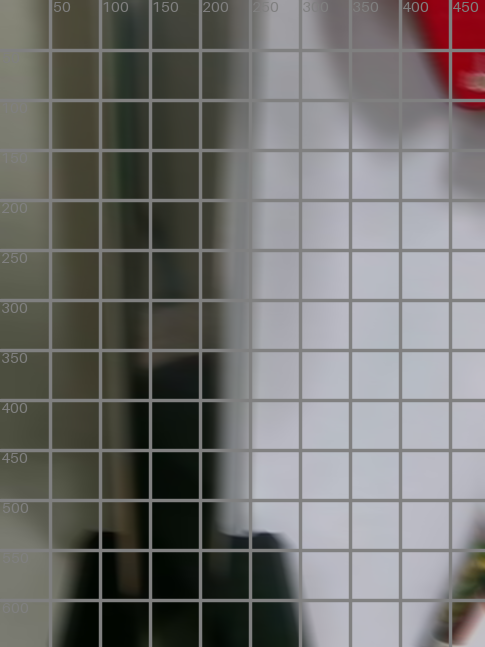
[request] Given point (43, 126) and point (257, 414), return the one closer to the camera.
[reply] Point (43, 126).
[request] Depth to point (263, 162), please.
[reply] Approximately 3.9 inches.
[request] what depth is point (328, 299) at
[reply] Approximately 4.6 inches.
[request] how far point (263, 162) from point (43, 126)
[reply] Approximately 1.5 inches.
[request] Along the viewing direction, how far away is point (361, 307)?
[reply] Approximately 4.8 inches.
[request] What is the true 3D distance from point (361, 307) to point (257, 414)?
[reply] Approximately 1.2 inches.
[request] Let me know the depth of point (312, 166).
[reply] Approximately 4.1 inches.
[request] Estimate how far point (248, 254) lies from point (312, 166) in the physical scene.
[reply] Approximately 0.8 inches.
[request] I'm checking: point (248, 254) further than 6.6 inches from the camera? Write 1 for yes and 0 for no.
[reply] 0
